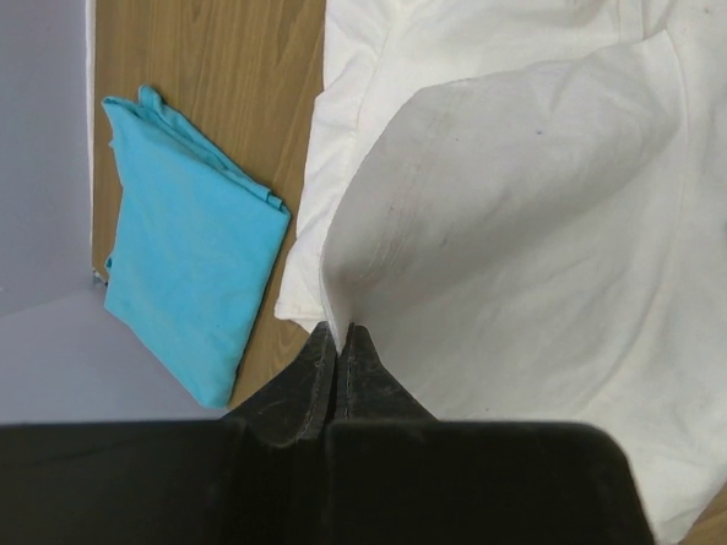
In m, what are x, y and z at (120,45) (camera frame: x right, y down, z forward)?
(-0.220, -0.205, 0.432)

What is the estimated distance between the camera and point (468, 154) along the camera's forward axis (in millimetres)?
203

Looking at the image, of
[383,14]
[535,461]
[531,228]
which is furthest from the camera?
[383,14]

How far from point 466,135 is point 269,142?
0.633 feet

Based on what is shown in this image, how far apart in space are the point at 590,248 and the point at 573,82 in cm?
7.3

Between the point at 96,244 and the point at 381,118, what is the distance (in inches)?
18.15

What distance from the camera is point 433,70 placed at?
0.834ft

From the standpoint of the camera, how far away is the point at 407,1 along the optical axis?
250mm

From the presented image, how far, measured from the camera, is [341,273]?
0.162 m

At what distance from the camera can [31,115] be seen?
47.1 cm

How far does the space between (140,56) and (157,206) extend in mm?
130

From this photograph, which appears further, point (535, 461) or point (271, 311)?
point (271, 311)

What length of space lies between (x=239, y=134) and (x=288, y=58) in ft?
0.255

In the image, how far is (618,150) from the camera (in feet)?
0.651

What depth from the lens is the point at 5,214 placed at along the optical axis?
507 mm

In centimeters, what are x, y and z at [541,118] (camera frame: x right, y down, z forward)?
(7.6, -6.6, 20.6)

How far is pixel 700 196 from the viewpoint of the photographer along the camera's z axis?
202 mm

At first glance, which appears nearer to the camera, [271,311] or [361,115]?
[361,115]

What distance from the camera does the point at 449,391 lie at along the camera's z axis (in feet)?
0.730

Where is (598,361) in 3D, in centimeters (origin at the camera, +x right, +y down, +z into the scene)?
(11.7, 4.5, 23.7)

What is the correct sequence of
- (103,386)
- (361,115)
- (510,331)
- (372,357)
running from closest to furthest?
1. (372,357)
2. (510,331)
3. (361,115)
4. (103,386)

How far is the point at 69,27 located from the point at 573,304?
19.89 inches

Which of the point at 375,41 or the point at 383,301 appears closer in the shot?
the point at 383,301
